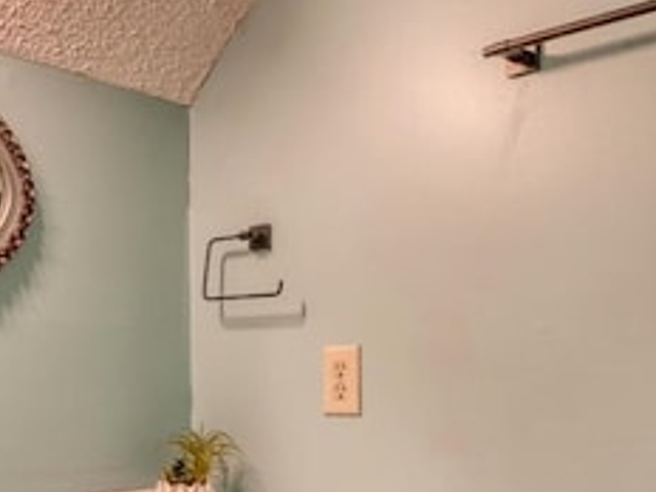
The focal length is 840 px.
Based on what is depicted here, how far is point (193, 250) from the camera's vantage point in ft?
5.92

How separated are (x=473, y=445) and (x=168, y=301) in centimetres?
69

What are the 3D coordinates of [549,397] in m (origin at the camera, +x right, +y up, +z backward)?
(0.32, -0.23, -1.34)

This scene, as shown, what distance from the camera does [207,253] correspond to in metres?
1.78

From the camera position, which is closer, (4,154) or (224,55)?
(4,154)

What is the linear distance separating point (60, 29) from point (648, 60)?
964 mm

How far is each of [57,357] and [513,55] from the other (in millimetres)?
909

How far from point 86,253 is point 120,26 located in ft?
1.43

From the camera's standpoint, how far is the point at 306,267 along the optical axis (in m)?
1.63

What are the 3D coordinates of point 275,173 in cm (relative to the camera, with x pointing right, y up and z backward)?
(-11, 14, -170)

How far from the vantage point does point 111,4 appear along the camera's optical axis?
1.62 meters

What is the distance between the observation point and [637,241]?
1.31 metres

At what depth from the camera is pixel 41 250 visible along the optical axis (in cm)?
152

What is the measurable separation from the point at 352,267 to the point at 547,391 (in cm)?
40

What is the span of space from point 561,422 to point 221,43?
1.00 meters

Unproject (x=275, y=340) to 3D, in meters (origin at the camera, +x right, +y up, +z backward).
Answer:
(-0.11, -0.19, -1.65)

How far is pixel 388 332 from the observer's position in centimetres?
151

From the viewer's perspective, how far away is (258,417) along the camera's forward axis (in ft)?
5.42

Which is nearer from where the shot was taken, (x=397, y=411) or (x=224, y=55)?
(x=397, y=411)

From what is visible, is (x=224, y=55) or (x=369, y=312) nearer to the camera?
(x=369, y=312)

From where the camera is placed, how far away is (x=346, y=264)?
1574mm
